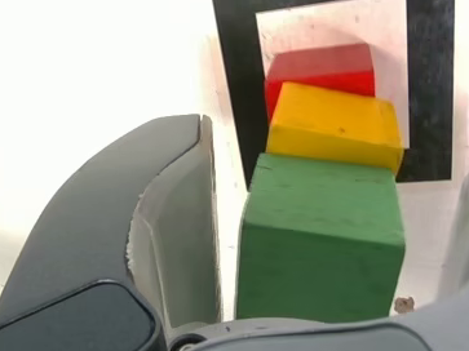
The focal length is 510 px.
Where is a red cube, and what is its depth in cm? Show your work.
Pixel: (341, 67)
Edges: (265, 89), (371, 64)
Span in pixels = √((371 - 265)² + (89 - 64)²) = 109 px
Physical span ≈ 4.1 cm
Depth = focal length × physical span / span in pixels = 510 × 4.1 / 109 = 19.2 cm
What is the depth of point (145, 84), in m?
0.25
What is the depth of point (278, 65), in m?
0.21
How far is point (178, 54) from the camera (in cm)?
23.5
